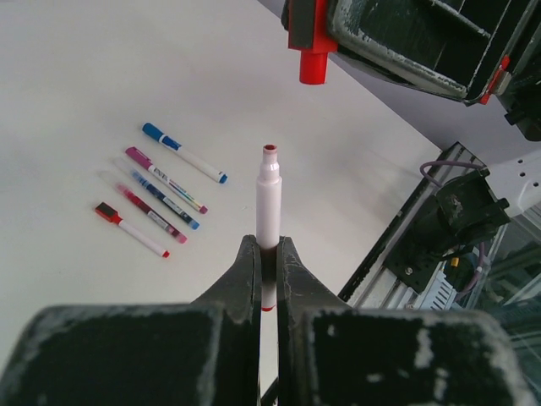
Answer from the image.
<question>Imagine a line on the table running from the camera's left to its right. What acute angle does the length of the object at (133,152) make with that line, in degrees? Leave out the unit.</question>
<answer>34</answer>
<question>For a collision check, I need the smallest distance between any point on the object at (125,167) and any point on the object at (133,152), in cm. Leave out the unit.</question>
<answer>0.9</answer>
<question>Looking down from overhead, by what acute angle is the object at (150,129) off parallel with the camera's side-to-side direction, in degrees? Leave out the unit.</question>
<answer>29</answer>
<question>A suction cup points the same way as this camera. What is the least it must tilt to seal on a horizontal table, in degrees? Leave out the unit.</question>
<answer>36</answer>
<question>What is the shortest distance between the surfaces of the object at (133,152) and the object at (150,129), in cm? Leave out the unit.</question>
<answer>3.3</answer>
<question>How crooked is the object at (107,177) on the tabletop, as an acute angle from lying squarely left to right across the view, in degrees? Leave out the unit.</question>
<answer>36</answer>
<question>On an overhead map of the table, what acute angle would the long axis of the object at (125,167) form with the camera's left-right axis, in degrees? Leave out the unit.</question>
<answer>36</answer>
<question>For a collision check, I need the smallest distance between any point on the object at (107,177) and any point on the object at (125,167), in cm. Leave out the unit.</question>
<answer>1.3</answer>
